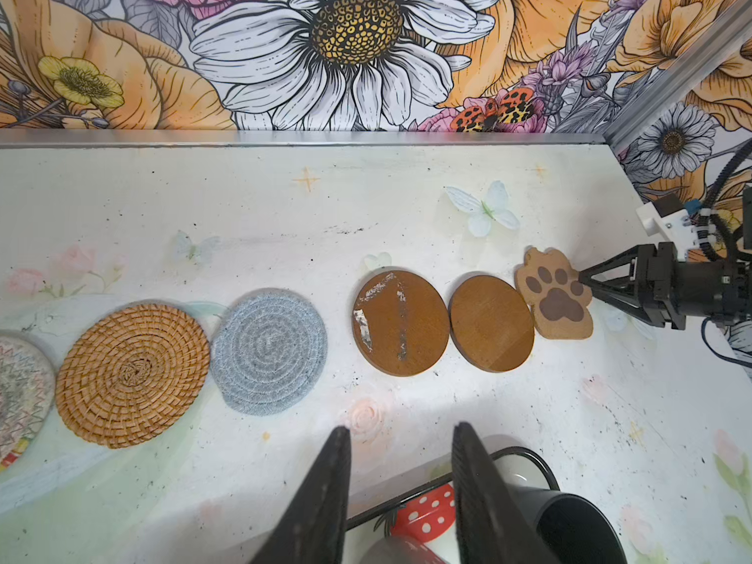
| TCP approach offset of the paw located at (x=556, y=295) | 31.3 cm |
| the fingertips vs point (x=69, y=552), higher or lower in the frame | higher |
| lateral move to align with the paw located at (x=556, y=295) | right 20.8 cm |
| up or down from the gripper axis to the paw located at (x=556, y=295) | down |
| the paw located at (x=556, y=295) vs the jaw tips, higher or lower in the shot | higher |
